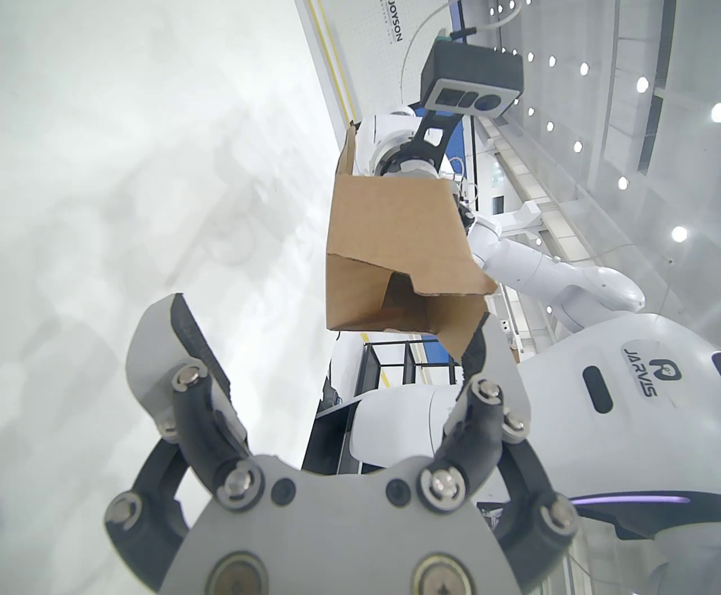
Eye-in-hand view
Give me the depth of the carton at pixel (394, 242). Approx. 14.4 centimeters
What's the depth of the surface at (334, 200) in this frame? Approx. 16.7 centimeters
Which of these two is further from the camera: the surface at (283, 7), the surface at (119, 34)? The surface at (283, 7)
Tell me whether the surface at (52, 283) is closer to the camera than the surface at (499, 405). No
The surface at (121, 221) is how far from the camera? Approx. 18.5 centimeters
